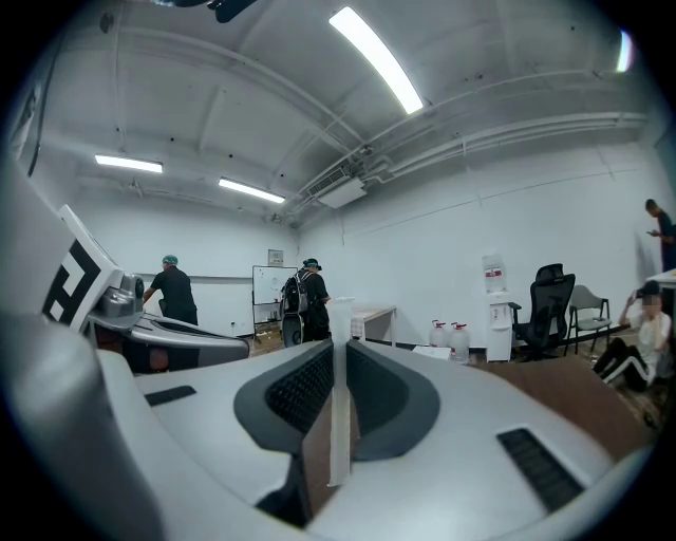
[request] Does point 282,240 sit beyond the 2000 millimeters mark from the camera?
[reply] yes
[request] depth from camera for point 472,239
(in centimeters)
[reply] approx. 200.2 centimeters
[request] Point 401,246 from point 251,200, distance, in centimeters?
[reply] approx. 390.4 centimeters
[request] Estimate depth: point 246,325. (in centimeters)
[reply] approx. 390.0 centimeters
